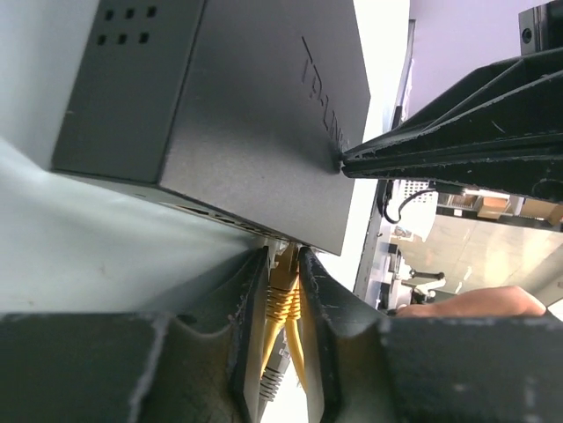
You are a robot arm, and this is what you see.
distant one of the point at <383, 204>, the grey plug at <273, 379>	The point at <383, 204>
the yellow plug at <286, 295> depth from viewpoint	14.5cm
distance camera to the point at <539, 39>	14.3cm
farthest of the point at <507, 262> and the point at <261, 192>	The point at <507, 262>
